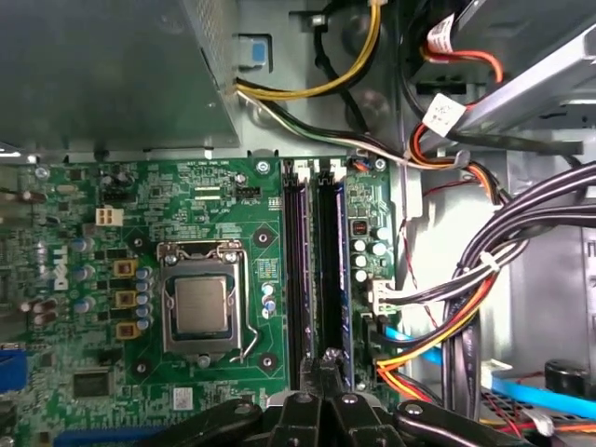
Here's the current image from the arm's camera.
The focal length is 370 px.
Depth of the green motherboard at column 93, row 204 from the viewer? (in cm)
22.1 cm
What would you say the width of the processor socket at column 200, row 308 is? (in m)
0.031 m
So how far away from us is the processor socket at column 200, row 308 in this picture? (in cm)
21.7 cm
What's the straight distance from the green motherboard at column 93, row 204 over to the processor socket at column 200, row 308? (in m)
0.091 m
